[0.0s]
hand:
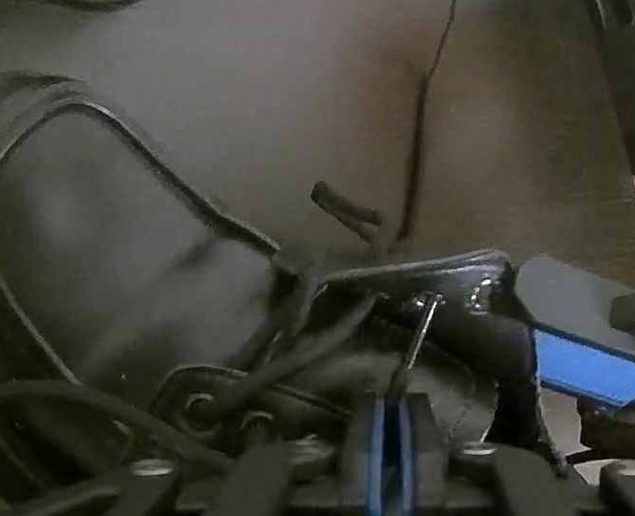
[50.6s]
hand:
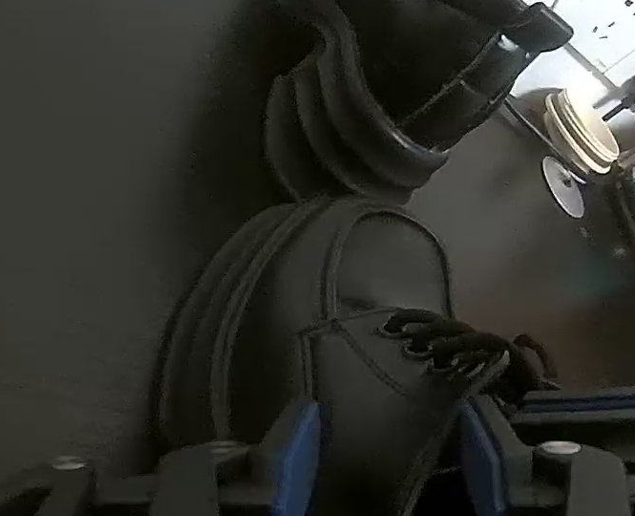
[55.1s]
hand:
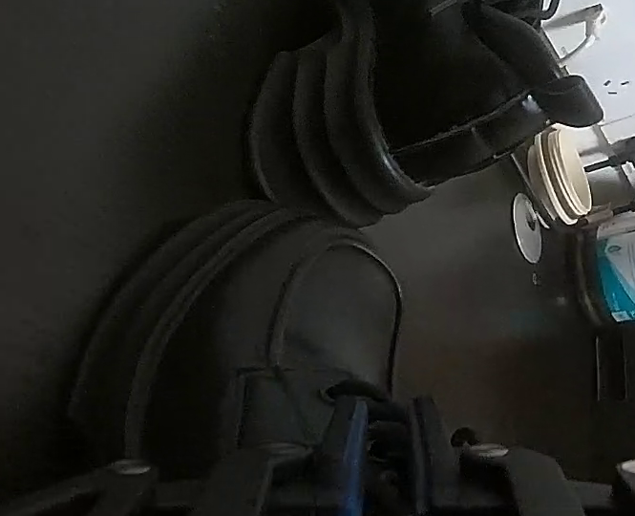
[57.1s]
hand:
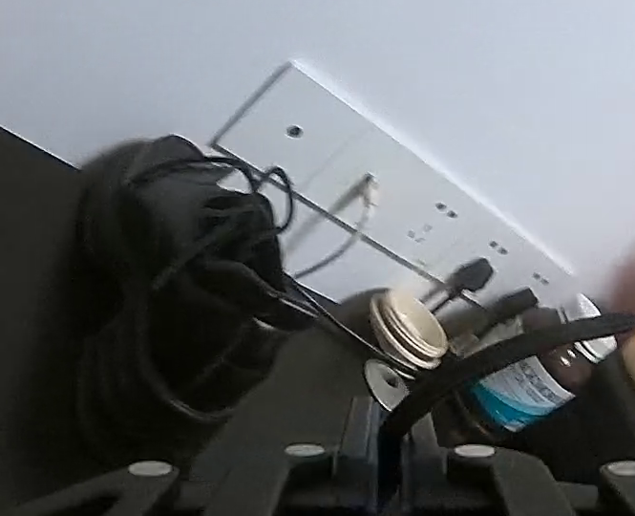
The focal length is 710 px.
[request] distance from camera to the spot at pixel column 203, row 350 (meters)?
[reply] The photo places the spot at pixel column 203, row 350 at a depth of 0.345 m.
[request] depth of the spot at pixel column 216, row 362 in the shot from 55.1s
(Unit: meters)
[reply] The distance between the lens and the spot at pixel column 216, row 362 in the shot from 55.1s is 0.211 m.
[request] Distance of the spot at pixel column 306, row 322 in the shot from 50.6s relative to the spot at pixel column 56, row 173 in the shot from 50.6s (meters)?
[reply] From the spot at pixel column 56, row 173 in the shot from 50.6s to the spot at pixel column 306, row 322 in the shot from 50.6s it is 0.114 m.
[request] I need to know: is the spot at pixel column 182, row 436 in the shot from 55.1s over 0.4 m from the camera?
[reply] no
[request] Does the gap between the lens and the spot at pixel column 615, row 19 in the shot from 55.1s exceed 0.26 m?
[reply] yes
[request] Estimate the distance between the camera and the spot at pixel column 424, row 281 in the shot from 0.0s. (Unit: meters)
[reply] The spot at pixel column 424, row 281 in the shot from 0.0s has a depth from the camera of 0.176 m.
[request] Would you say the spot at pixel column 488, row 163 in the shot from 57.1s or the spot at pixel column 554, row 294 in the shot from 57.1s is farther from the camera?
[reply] Looking at the spot at pixel column 488, row 163 in the shot from 57.1s and the spot at pixel column 554, row 294 in the shot from 57.1s, the one further back is the spot at pixel column 554, row 294 in the shot from 57.1s.
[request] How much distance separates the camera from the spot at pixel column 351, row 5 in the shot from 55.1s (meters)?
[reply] In camera coordinates, the spot at pixel column 351, row 5 in the shot from 55.1s has a depth of 0.348 m.
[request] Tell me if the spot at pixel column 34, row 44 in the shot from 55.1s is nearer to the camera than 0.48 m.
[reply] yes
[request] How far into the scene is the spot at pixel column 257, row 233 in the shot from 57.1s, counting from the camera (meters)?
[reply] The spot at pixel column 257, row 233 in the shot from 57.1s has a depth from the camera of 0.398 m.
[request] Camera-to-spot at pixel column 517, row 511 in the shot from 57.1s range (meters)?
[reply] The z-distance from the camera to the spot at pixel column 517, row 511 in the shot from 57.1s is 0.085 m.
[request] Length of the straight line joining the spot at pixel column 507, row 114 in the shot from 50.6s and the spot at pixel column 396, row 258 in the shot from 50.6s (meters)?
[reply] Measured in 3D, the distance from the spot at pixel column 507, row 114 in the shot from 50.6s to the spot at pixel column 396, row 258 in the shot from 50.6s is 0.352 m.
